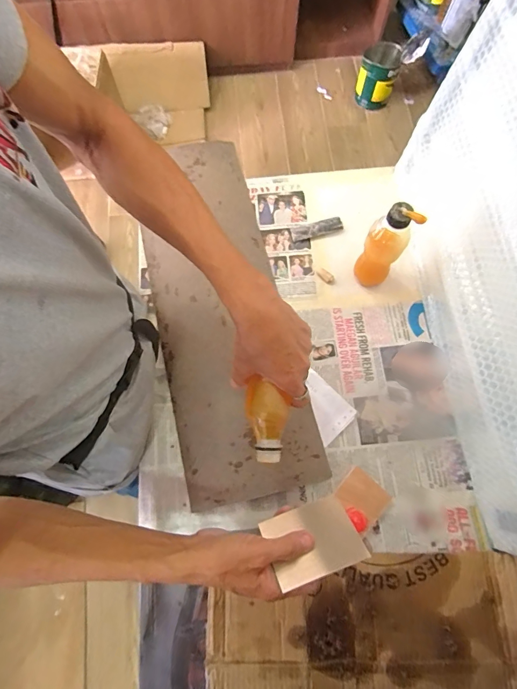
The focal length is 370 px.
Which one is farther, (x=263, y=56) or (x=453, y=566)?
(x=263, y=56)

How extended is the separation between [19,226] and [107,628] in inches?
58.14

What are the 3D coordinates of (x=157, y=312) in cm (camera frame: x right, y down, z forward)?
(-16.6, -5.3, 61.4)

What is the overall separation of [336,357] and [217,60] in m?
1.86

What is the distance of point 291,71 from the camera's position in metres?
1.87

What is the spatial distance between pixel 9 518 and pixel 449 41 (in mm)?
2278

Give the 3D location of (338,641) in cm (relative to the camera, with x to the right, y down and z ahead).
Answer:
(10.1, 37.7, 47.4)

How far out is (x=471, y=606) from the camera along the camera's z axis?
49.1 cm

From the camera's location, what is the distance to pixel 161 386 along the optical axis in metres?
0.58

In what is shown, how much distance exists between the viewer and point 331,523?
1.338 ft

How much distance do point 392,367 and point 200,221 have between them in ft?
1.26

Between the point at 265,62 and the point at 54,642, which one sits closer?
the point at 54,642

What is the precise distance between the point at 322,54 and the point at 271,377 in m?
2.20

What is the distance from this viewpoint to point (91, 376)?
1.230 ft

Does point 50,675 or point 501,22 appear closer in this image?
point 501,22

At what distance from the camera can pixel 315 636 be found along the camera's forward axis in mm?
473

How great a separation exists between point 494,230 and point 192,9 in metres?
1.81

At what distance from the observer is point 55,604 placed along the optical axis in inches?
48.38

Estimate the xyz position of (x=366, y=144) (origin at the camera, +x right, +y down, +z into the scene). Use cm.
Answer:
(51.4, -95.0, 177.3)

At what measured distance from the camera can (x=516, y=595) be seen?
0.48 metres

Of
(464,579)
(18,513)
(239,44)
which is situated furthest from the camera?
(239,44)

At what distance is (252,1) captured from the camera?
1560 millimetres

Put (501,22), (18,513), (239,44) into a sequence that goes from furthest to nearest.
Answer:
1. (239,44)
2. (501,22)
3. (18,513)
